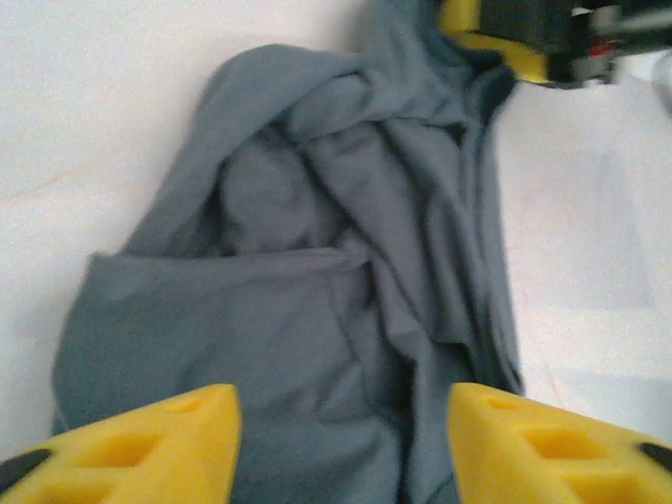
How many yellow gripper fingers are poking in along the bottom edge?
Two yellow gripper fingers are visible along the bottom edge.

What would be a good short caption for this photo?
Rumpled grey-blue cloth beneath a yellow gripper

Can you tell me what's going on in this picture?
A crumpled grey-blue piece of fabric lies on a pale surface beneath a yellow gripper, while a blurry yellow and black device touches or hovers over the cloth at the top right.

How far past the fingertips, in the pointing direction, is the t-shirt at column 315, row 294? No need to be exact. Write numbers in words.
Four inches.

